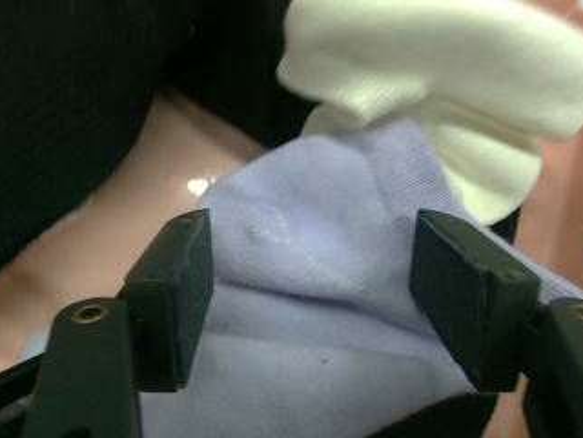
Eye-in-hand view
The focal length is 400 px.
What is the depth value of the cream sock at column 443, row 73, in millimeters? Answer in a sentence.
Seen from the camera, the cream sock at column 443, row 73 lies at a depth of 103 millimeters.
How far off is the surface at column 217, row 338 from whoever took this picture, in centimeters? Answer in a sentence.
From where the picture was taken, the surface at column 217, row 338 is about 9.1 centimeters away.
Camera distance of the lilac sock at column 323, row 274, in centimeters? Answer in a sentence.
The lilac sock at column 323, row 274 sits 10.2 centimeters from the camera.
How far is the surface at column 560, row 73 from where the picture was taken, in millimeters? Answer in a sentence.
From the lens, the surface at column 560, row 73 is about 100 millimeters away.
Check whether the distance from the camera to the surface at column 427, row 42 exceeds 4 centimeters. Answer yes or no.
Yes
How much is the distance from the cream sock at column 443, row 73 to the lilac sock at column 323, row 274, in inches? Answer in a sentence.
The actual distance between the cream sock at column 443, row 73 and the lilac sock at column 323, row 274 is close to 2.4 inches.
